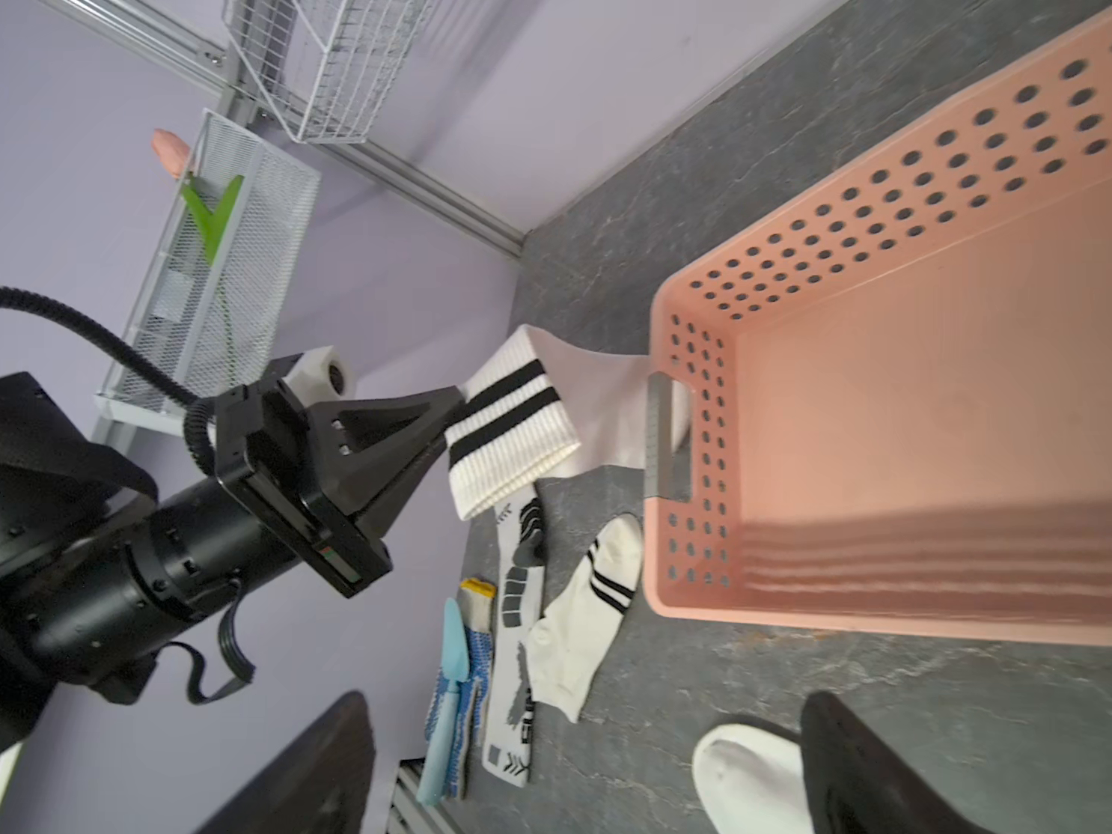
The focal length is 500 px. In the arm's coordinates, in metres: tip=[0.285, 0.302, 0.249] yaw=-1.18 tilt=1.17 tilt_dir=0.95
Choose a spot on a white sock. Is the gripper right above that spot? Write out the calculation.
White sock: pixel (572, 638)
Spot straight below the gripper: (994, 707)
Gap right in the picture ≈ -0.298 m
Gap up in the picture ≈ 0.044 m
Picture right, in the arm's axes = (cos(yaw), sin(yaw)) = (cos(-1.18), sin(-1.18)) = (0.381, -0.925)
Picture up, in the arm's axes = (-sin(yaw), cos(yaw)) = (0.925, 0.381)
Move = gap right · picture right + gap up · picture up = -0.298 · (0.381, -0.925) + 0.044 · (0.925, 0.381) = (-0.073, 0.292) m
Target = tip + move = (0.285, 0.302) + (-0.073, 0.292) = (0.212, 0.594) m
Distance to move = √((-0.073)² + 0.292²) = 0.301 m
Lined up (within 0.02 m)? 0.301 ≥ 0.02, so no
